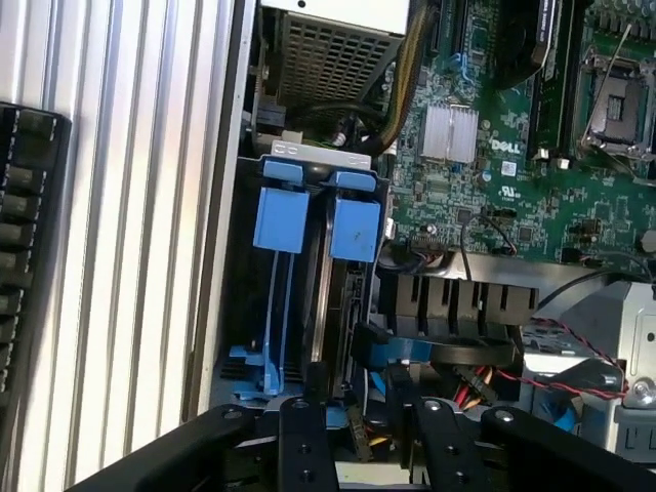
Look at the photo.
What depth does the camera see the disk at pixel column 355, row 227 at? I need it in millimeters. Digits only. 180
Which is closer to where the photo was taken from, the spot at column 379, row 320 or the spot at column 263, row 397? spot at column 263, row 397
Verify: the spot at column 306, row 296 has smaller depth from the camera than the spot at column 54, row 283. Yes
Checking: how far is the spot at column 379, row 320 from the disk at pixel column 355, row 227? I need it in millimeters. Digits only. 87
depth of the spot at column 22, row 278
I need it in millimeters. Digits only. 282
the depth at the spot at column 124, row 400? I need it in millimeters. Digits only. 325
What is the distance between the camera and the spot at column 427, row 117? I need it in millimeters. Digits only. 319
